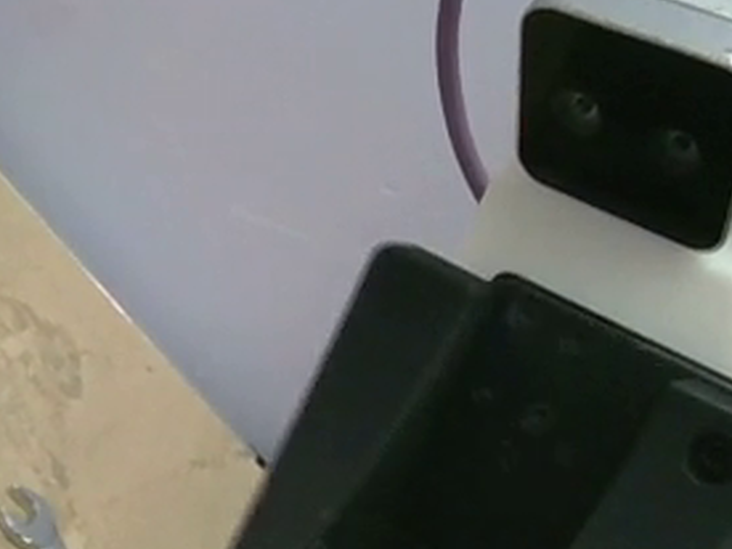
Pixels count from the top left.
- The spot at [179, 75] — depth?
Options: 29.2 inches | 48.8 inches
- 29.2 inches
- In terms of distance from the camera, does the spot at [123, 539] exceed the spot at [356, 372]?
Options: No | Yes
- Yes
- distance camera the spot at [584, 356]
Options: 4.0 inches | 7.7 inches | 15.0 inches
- 7.7 inches
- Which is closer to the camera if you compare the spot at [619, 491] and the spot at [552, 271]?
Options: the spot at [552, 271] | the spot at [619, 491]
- the spot at [619, 491]
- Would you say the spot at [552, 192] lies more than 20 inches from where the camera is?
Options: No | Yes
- No
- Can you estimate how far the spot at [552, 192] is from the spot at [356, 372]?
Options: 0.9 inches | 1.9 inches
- 1.9 inches
